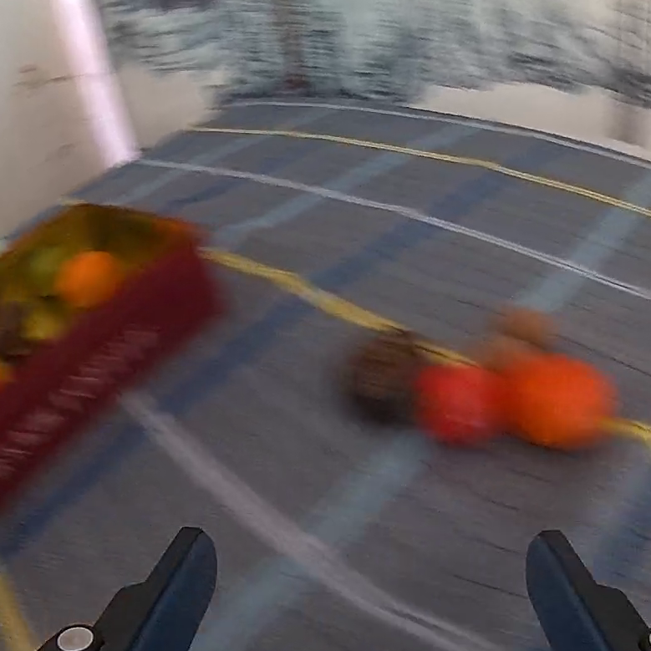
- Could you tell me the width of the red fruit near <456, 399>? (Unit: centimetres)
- My estimate is 3.1 centimetres.
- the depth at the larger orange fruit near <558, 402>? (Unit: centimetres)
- Roughly 17.5 centimetres.
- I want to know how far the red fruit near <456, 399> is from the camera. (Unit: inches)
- 7.2 inches from the camera.
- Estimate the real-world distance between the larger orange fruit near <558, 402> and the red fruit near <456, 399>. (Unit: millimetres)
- Around 37 millimetres.
